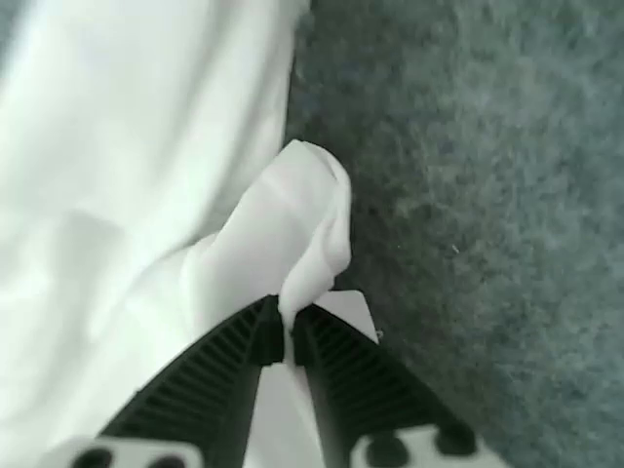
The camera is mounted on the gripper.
The surface at (212,350) appears at a camera distance of 105 millimetres.
The white shirt located at (147,175) lies at roughly 166 millimetres from the camera.
The extra depth of the surface at (55,158) over the surface at (289,218) is 28 millimetres.
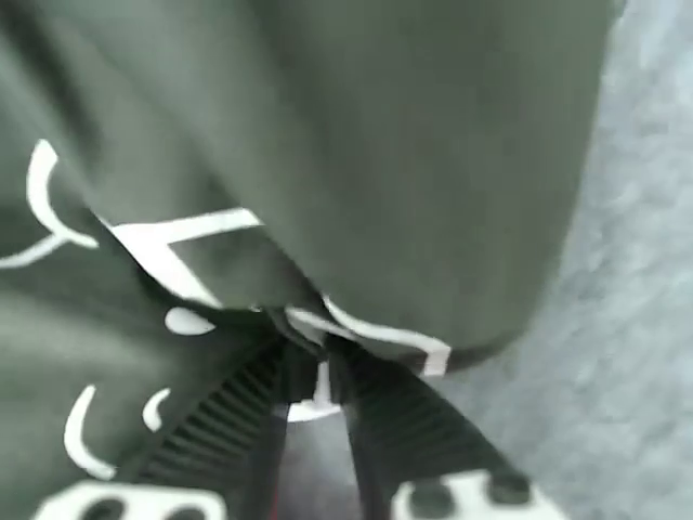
The surface at (381,482) appears at a camera distance of 80 millimetres.
The surface at (302,470) lies at roughly 135 millimetres from the camera.
